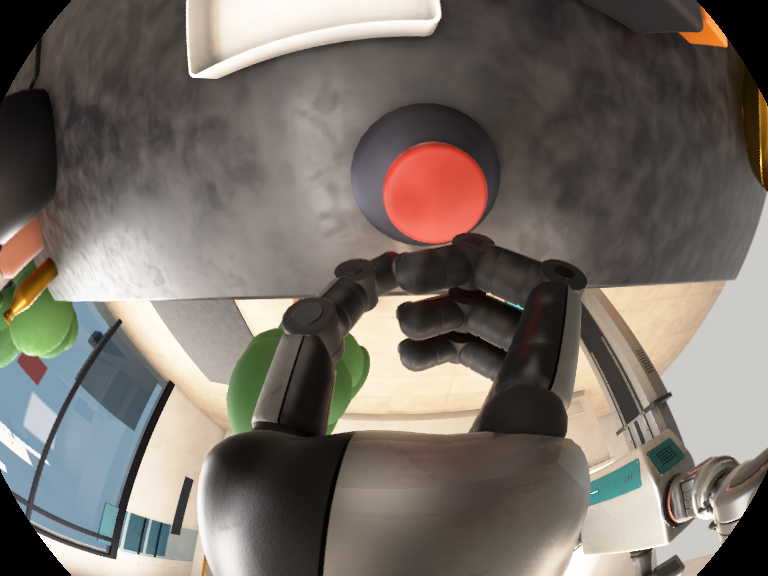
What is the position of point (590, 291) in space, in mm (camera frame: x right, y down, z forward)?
(811, 14, 778)

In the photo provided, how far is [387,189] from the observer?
0.144 meters

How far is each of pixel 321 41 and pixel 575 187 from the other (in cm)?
24.3

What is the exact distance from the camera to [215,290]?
0.272 meters

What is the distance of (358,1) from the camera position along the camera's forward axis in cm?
9.9

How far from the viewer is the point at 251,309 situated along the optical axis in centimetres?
147.9

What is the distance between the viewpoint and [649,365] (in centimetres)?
46.9

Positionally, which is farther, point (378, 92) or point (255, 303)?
point (255, 303)

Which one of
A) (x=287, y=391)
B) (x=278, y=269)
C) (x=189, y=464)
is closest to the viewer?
(x=287, y=391)

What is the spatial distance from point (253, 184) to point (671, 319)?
135.48 inches

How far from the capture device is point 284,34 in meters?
0.113

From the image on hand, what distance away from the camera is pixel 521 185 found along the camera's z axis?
0.186 m

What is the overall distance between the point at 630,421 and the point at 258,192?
1.057 metres

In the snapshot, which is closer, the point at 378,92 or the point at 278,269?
the point at 378,92

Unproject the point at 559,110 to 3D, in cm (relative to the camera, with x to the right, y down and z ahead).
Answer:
(14.5, -14.7, 14.0)

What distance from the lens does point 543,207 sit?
196mm

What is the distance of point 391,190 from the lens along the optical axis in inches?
5.67

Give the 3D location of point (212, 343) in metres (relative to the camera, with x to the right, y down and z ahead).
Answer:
(-1.400, 0.453, 1.733)

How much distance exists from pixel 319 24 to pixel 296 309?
0.200m

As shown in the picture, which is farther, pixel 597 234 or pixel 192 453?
pixel 192 453

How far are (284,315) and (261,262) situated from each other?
180mm

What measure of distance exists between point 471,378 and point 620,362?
137.7cm

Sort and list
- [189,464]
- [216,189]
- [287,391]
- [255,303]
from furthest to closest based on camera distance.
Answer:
[189,464], [255,303], [216,189], [287,391]
